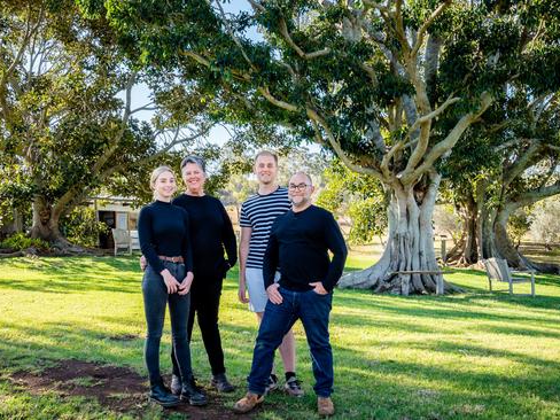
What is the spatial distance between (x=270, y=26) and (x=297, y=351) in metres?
7.18

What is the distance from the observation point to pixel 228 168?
22562mm

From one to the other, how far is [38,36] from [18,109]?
10.6ft

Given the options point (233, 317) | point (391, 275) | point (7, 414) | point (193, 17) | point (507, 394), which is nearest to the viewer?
point (7, 414)

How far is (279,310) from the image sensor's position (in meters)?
3.96

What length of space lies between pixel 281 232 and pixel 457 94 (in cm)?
888

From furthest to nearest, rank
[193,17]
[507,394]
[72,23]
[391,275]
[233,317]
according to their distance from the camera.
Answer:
[72,23]
[391,275]
[193,17]
[233,317]
[507,394]

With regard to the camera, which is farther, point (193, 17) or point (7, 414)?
point (193, 17)

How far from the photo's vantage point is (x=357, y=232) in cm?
2023

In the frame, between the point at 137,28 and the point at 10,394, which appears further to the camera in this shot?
the point at 137,28

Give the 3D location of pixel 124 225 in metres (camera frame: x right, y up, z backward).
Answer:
(-9.87, -0.98, -32.21)

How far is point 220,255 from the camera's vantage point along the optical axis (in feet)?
14.1

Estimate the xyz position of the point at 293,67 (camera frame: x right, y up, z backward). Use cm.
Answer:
(30, 326, -1174)

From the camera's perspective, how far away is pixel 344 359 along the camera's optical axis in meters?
5.54

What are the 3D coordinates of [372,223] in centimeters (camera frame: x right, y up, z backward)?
(359, -52, -2021)

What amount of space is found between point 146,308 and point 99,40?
16.5m

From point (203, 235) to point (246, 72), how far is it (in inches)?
286

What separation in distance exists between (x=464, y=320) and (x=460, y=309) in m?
1.85

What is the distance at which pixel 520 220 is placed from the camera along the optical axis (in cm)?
3187

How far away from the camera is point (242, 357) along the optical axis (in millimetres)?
5491

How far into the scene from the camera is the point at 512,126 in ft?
51.9

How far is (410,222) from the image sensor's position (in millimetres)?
14450

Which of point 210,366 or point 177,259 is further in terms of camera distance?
point 210,366
